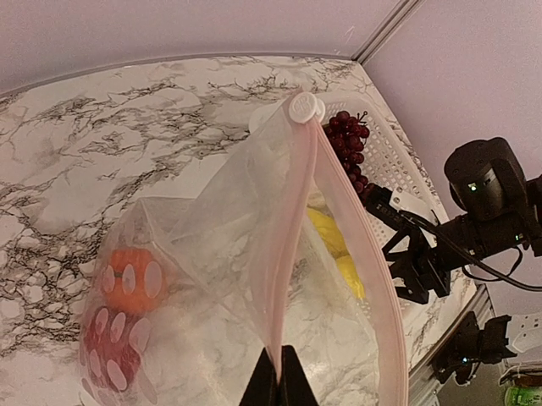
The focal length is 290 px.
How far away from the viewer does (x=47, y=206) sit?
0.299m

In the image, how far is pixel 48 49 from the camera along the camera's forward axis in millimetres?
315

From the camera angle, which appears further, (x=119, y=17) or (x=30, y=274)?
(x=119, y=17)

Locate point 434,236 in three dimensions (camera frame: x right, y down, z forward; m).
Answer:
(0.181, 0.032, 0.292)

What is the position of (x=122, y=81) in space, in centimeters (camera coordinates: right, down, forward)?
(-26.3, -21.7, 40.8)

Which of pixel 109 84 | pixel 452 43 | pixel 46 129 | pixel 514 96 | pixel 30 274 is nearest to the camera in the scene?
pixel 30 274

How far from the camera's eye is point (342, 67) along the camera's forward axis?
2.202 feet

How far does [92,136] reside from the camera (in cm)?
35.8

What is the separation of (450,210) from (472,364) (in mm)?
392

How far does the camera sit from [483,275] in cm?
60.4

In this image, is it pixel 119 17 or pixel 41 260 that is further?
pixel 119 17

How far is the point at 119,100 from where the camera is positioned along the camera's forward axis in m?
0.395

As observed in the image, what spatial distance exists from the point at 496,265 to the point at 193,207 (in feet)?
2.358

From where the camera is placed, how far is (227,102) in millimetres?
476

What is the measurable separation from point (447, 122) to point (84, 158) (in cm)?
75.5

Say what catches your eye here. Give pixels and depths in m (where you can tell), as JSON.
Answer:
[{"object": "basket", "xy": [395, 165], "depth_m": 0.481}, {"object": "clear crinkly plastic zip-top bag", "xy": [254, 211]}]

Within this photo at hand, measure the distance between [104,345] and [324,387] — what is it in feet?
1.003

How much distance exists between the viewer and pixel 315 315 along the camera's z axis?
1.310 ft
